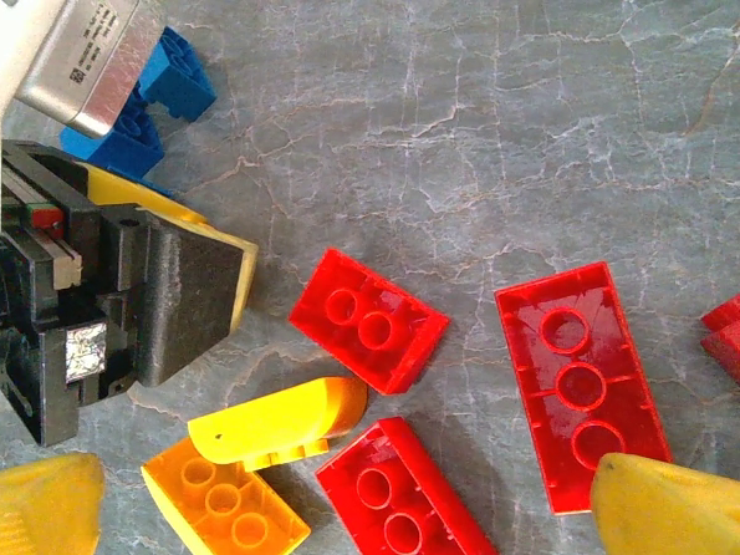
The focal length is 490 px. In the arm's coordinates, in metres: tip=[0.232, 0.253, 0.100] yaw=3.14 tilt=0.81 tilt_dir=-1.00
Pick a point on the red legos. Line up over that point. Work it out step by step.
Red legos: at (411, 517)
Going straight down, the gripper lands at: (472, 441)
Error right in the image ≈ -0.014 m
Error up in the image ≈ -0.021 m
Image right, in the arm's axes = (cos(yaw), sin(yaw)) = (cos(3.14), sin(3.14)) = (-1.000, 0.002)
Image up, in the arm's axes = (-sin(yaw), cos(yaw)) = (-0.002, -1.000)
Move = error right * image right + error up * image up = -0.014 * (-1.000, 0.002) + (-0.021) * (-0.002, -1.000) = (0.014, 0.021) m
New position = tip + move = (0.232, 0.253) + (0.014, 0.021) = (0.246, 0.274) m
Distance to move = sqrt(0.014^2 + 0.021^2) = 0.025 m
Lined up before moving (within 0.02 m)? 0.025 >= 0.02, so no
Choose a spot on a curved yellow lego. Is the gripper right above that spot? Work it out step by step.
Curved yellow lego: at (280, 423)
Going straight down, the gripper lands at: (472, 441)
Error right in the image ≈ -0.056 m
Error up in the image ≈ 0.006 m
Image right, in the arm's axes = (cos(yaw), sin(yaw)) = (cos(3.14), sin(3.14)) = (-1.000, 0.002)
Image up, in the arm's axes = (-sin(yaw), cos(yaw)) = (-0.002, -1.000)
Move = error right * image right + error up * image up = -0.056 * (-1.000, 0.002) + 0.006 * (-0.002, -1.000) = (0.056, -0.006) m
New position = tip + move = (0.232, 0.253) + (0.056, -0.006) = (0.288, 0.247) m
Distance to move = sqrt(0.056^2 + (-0.006)^2) = 0.056 m
Lined up (within 0.02 m)? 0.056 >= 0.02, so no
